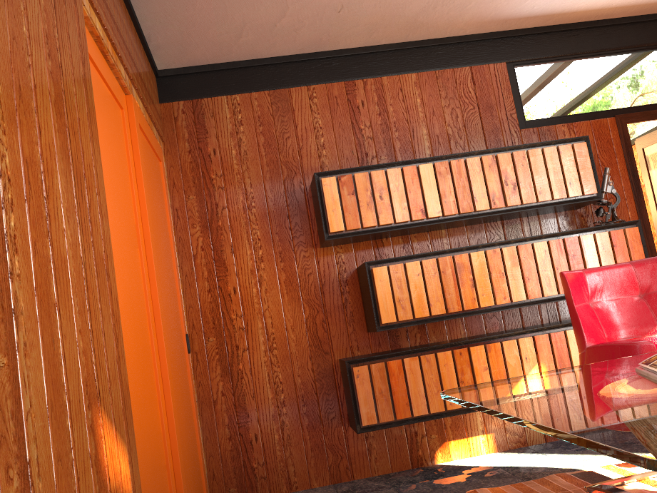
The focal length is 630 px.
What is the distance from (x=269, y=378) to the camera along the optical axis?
366 cm

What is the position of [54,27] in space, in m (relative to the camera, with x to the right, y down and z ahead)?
(-0.71, -0.57, 1.64)

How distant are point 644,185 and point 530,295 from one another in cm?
224

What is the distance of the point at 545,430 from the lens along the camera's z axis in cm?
120

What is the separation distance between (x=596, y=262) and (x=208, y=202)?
7.49 ft

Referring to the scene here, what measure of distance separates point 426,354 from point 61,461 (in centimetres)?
251

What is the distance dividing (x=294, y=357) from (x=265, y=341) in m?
0.20

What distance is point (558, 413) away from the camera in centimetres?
129

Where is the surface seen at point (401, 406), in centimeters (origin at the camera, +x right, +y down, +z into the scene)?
(39, 86, 340)

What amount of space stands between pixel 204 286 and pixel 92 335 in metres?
2.15

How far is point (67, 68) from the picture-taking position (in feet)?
5.60

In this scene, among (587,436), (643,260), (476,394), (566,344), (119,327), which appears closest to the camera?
(587,436)

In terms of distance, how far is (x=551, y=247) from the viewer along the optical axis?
3.61 meters

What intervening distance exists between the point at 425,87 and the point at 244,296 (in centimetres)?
174

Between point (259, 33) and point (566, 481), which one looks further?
point (259, 33)

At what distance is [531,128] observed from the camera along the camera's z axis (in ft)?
13.3

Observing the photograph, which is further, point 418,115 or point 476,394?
point 418,115

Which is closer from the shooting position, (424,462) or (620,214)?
(424,462)

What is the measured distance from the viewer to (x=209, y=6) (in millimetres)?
3215

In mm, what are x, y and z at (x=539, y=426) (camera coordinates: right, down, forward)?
(406, 346, 1219)

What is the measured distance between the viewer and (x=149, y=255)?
110 inches

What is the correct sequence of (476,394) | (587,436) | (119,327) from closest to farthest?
1. (587,436)
2. (476,394)
3. (119,327)

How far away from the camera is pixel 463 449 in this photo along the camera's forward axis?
3714 mm
